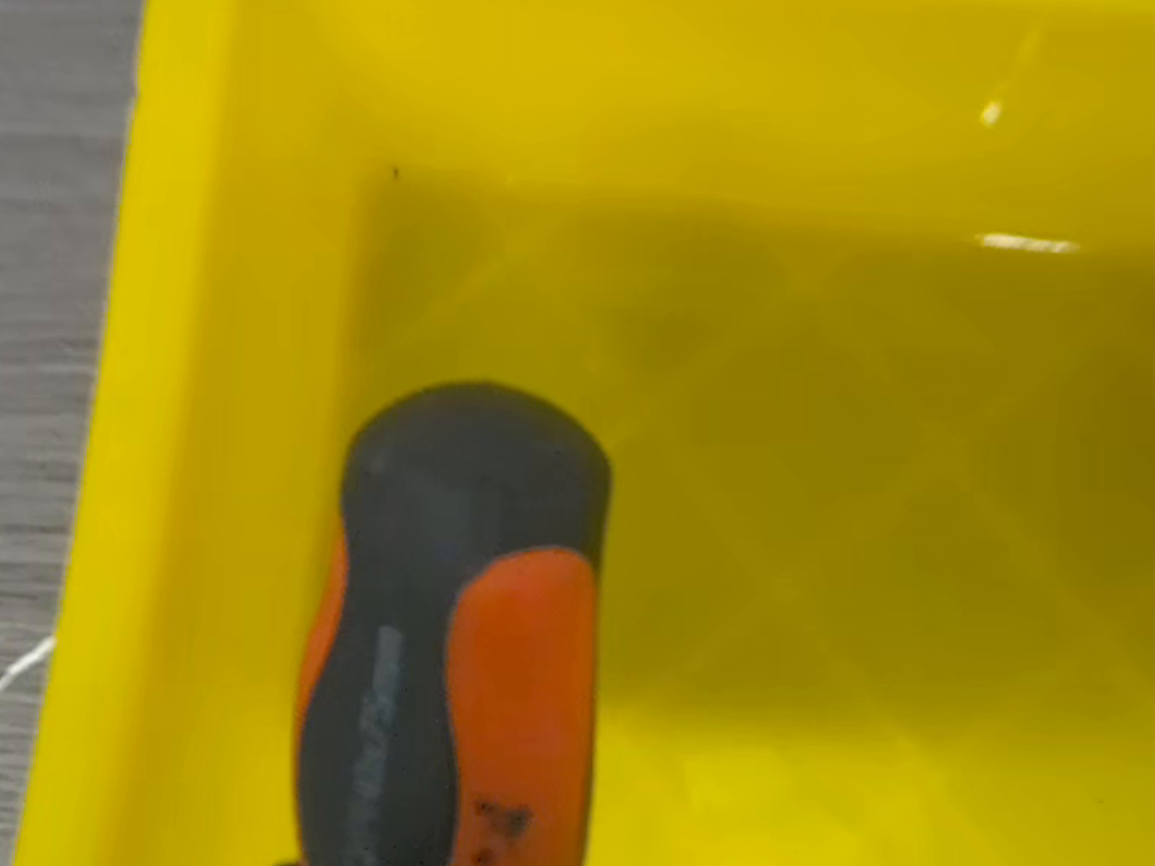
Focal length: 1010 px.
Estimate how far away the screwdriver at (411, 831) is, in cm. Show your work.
Real size ≈ 2.0 cm
Endpoints: (297, 824), (584, 842)
Size in pixels = √((584 − 297)² + (842 − 824)²) = 288 px
Distance from the camera = focal length × real size ÷ size in pixels = 1010 × 2.0 ÷ 288 = 7.0 cm
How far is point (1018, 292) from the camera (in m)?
0.163
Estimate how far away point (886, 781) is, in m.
0.156
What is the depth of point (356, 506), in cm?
7.5
